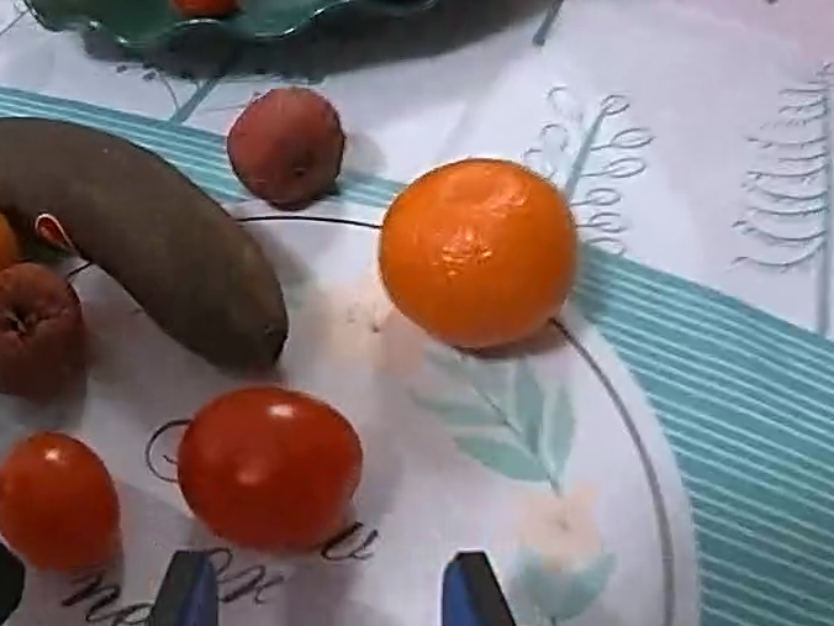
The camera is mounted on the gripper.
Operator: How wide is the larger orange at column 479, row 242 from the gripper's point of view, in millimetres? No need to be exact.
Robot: 43 millimetres
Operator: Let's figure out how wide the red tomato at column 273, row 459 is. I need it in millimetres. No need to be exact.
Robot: 35 millimetres
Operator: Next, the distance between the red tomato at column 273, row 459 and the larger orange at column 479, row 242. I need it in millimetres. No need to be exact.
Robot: 62 millimetres
